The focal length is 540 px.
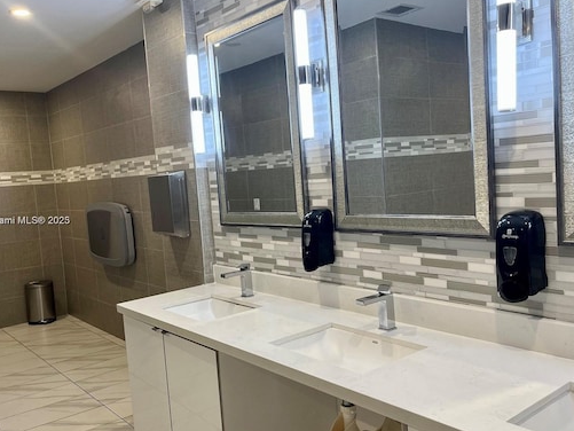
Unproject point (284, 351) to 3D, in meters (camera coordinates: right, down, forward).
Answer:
(-0.01, 0.45, 1.78)

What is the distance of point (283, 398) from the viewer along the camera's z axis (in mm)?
2217

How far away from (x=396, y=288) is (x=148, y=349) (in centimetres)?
119

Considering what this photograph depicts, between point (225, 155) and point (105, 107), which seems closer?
point (225, 155)

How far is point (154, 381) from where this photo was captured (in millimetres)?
2470

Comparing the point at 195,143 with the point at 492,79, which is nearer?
the point at 492,79

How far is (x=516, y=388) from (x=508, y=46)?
3.06ft

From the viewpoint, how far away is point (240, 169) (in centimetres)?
279

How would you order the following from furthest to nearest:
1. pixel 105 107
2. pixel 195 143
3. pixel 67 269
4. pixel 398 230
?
pixel 67 269 → pixel 105 107 → pixel 195 143 → pixel 398 230

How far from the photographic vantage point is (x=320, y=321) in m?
2.11

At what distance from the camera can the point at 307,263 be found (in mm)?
2252

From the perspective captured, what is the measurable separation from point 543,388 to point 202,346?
1206 mm

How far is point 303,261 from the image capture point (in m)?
2.33

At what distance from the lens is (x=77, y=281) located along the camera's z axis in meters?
5.61

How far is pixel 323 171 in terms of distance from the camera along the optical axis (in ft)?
7.59

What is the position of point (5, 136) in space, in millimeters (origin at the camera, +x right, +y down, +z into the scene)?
(-2853, -794, 5520)

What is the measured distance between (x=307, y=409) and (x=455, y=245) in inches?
39.3

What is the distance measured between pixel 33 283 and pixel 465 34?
5217 millimetres

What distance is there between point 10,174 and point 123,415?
10.9 feet

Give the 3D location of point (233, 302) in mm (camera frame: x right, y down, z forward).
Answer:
(-258, 415, 2597)

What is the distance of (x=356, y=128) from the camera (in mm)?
2133

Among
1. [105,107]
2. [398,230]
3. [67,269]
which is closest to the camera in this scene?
[398,230]
